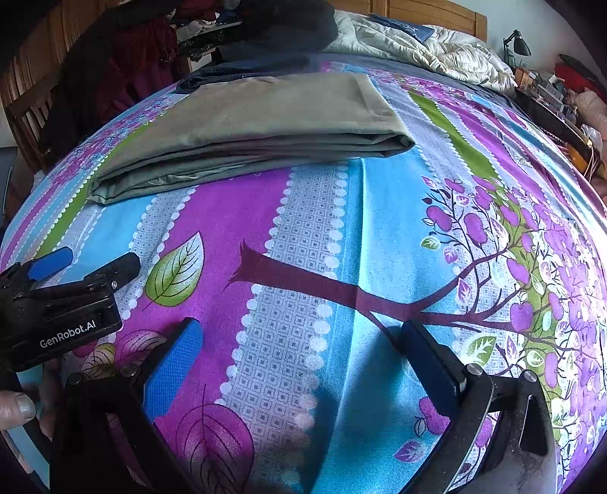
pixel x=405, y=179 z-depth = 0.156 meters.
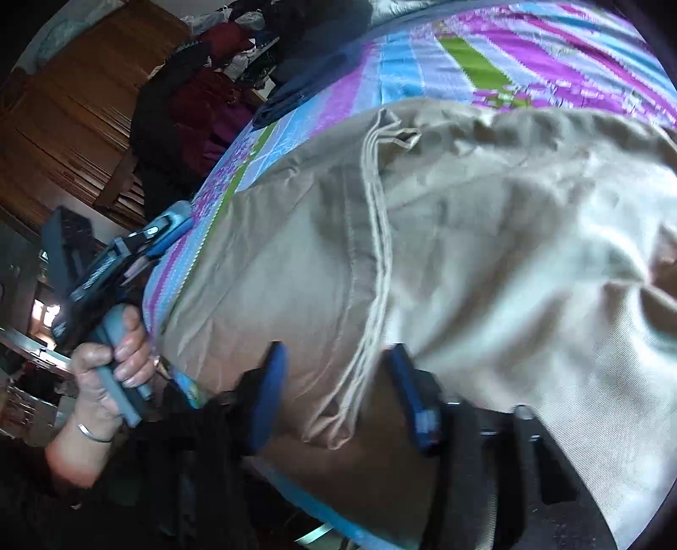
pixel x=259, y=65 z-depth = 1.048 meters.
